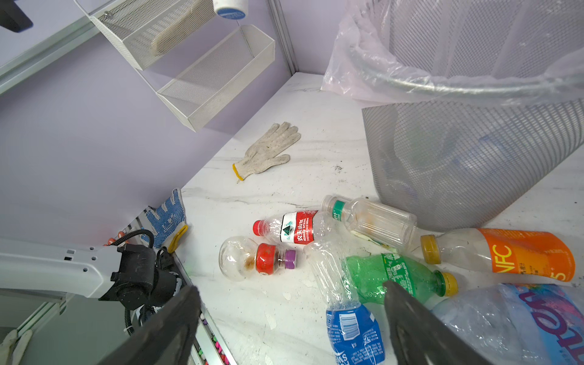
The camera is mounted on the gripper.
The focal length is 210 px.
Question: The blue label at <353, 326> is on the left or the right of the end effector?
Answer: Right.

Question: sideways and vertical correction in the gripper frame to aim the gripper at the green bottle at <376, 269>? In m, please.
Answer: Right 0.137 metres, then down 0.173 metres.

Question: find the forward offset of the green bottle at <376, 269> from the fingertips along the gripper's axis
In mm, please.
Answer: About 158 millimetres.

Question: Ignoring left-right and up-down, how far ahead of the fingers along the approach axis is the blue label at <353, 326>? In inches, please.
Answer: About 3.7 inches.

